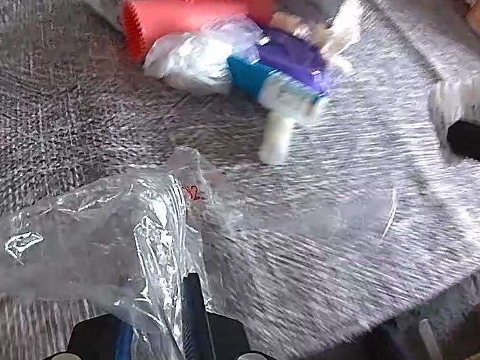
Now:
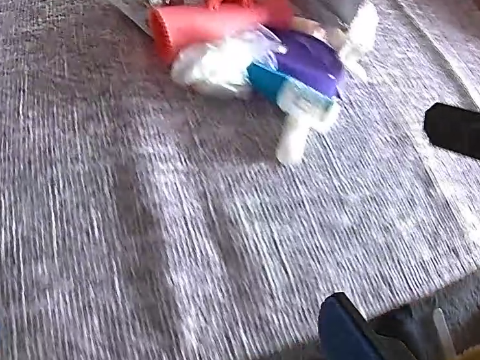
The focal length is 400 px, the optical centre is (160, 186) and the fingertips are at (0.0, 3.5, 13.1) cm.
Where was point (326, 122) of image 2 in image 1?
[312, 117]
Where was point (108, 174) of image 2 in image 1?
[74, 175]
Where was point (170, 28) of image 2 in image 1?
[143, 20]
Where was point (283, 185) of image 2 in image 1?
[268, 186]
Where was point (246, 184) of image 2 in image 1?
[228, 186]
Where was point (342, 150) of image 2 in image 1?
[329, 149]
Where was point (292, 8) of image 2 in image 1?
[272, 3]
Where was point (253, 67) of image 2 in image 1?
[232, 59]
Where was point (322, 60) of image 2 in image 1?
[305, 56]
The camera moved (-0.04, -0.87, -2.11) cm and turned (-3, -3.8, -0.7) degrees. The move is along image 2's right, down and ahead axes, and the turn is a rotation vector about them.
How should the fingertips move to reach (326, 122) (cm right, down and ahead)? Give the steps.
In image 1: (312, 117)
Lens distortion: noticeable, but triangulation still works here
Without the rotation = (312, 117) rotated by (3, 3.8, 0.7) degrees = (346, 95)
Disparity in y = 95 - 122 = -27 px
Pixels from centre = 95 - 186 = -91 px
Depth = (focal length * move down - pixels from centre * move ahead) / disparity = (400 * (-0.87) - (-91) * (-2.11)) / (-27) = (-348 - 192.01) / (-27) = -540.01 / (-27) = 20.0 cm
Right of the camera: about 8.9 cm
Down from the camera: about -3.5 cm
From the fingertips = (right, down, depth) - fingertips = (8.9, -3.5, 20.0) - (0.0, 3.5, 13.1) = (8.9, -7.0, 6.9) cm
Between the fingers? no
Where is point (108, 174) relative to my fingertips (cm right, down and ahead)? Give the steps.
In image 1: (74, 175)
Lens distortion: small
Without the rotation = (74, 175) rotated by (3, 3.8, 0.7) degrees = (101, 153)
Disparity in y = 153 - 174 = -21 px
Pixels from centre = 153 - 186 = -33 px
Depth = (focal length * move down - pixels from centre * move ahead) / disparity = (400 * (-0.87) - (-33) * (-2.11)) / (-21) = (-348 - 69.63) / (-21) = -417.63 / (-21) = 19.9 cm
Right of the camera = (x - centre x) * depth / focal length = (108 - 160) * 19.9 / 400 = -2.6 cm
Down from the camera = (y - centre y) * depth / focal length = (174 - 186) * 19.9 / 400 = -0.6 cm
From the fingertips = (right, down, depth) - fingertips = (-2.6, -0.6, 19.9) - (0.0, 3.5, 13.1) = (-2.6, -4.1, 6.8) cm
Between the fingers? no
